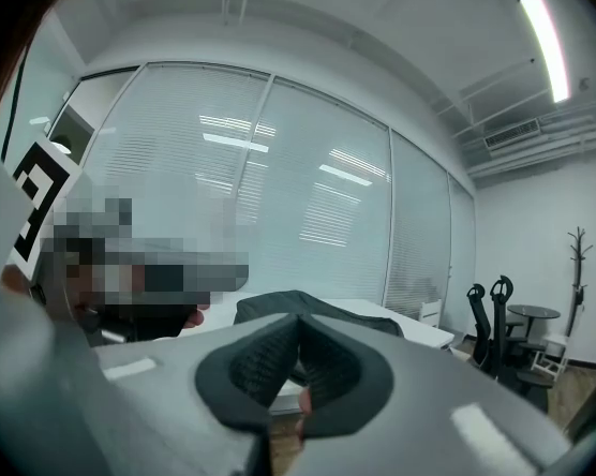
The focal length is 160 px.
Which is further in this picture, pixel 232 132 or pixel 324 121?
pixel 324 121

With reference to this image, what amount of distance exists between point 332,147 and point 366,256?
800mm

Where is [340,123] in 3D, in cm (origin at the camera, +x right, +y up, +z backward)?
(32.7, 88.6, -107.0)

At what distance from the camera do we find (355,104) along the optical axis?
3.598 feet

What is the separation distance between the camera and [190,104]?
745 millimetres

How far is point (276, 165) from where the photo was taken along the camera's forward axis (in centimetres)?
89.7

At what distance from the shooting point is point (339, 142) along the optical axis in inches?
41.31

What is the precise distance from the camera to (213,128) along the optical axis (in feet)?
2.594

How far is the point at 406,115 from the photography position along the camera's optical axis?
53.42 inches

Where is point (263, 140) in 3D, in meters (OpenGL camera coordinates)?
(-0.213, 0.589, -0.880)

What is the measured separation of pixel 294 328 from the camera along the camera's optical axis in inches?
3.91

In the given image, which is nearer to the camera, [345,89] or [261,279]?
[261,279]

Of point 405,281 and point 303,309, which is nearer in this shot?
point 303,309

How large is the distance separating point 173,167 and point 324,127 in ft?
3.353

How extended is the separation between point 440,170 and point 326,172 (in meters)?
1.663

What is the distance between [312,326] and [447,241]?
84.23 inches

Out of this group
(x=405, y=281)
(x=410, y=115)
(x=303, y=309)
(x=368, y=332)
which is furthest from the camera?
(x=410, y=115)

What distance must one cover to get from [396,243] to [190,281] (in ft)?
4.431

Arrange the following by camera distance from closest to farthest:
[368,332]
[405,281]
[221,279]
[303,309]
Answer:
[368,332]
[221,279]
[303,309]
[405,281]

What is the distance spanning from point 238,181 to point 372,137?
115.4cm

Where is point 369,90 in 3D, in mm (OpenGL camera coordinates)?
(722, 1495, -1203)

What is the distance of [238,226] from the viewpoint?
821 mm

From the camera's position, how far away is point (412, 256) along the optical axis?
1208 mm
